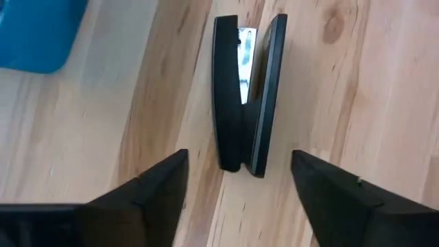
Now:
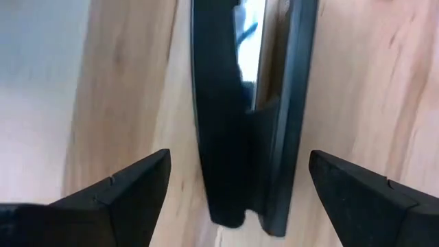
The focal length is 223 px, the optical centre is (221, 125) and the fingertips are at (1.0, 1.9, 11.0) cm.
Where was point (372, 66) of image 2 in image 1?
[321, 85]
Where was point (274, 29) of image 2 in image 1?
[260, 56]
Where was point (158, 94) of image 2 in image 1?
[187, 93]
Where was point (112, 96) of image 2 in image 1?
[157, 93]
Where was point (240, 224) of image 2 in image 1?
[237, 170]
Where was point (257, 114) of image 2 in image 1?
[248, 104]
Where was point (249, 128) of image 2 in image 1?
[244, 113]
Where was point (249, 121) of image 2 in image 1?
[243, 108]
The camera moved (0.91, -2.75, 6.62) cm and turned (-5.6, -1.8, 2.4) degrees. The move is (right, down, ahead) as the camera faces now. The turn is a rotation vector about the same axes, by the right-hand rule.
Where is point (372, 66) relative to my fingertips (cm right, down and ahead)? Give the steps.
In image 1: (321, 85)
Lens distortion: small
With the camera's turn undone = (321, 85) rotated by (5.6, 1.8, -2.4) degrees = (330, 57)
Shift in x = 330 - 372 = -42 px
Pixels from centre = 330 - 221 = 109 px
Depth = (focal length · move right - pixels from centre · move ahead) / shift = (223 · 0.91 - 109 · 6.62) / (-42) = (202.93 - 721.58) / (-42) = -518.65 / (-42) = 12.3 cm
Right of the camera ≈ 8.5 cm
Down from the camera ≈ -3.3 cm
From the fingertips = (right, down, depth) - fingertips = (8.5, -3.3, 12.3) - (1.0, 1.9, 11.0) = (7.5, -5.2, 1.3) cm
Would closing now pinch that exact spot? no
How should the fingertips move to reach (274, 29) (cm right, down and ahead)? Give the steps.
In image 1: (260, 56)
Lens distortion: small
With the camera's turn undone = (260, 56) rotated by (5.6, 1.8, -2.4) degrees = (265, 29)
Shift in x = 265 - 274 = -9 px, too small to triangulate
Depth ≈ 11.6 cm
Right of the camera = (x - centre x) · depth / focal length = (274 - 221) · 11.6 / 223 = 2.8 cm
Down from the camera = (y - centre y) · depth / focal length = (29 - 125) · 11.6 / 223 = -5.0 cm
From the fingertips = (right, down, depth) - fingertips = (2.8, -5.0, 11.6) - (1.0, 1.9, 11.0) = (1.8, -6.9, 0.6) cm
Would closing now pinch that exact spot? no
